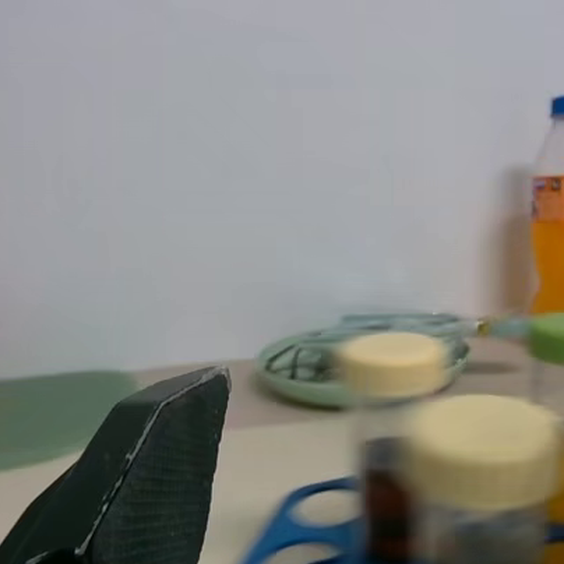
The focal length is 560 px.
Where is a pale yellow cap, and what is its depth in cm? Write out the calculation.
Location: (485, 453)
Endpoints: (408, 453), (560, 453)
Span in the image = 560 - 408 = 152 px
Real span ≈ 3.3 cm
Distance from the camera = focal length × real span / span in the image = 560 × 3.3 / 152 = 12.2 cm
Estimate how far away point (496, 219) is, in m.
0.62
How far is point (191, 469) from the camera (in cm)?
8.2
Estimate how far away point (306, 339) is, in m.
0.55
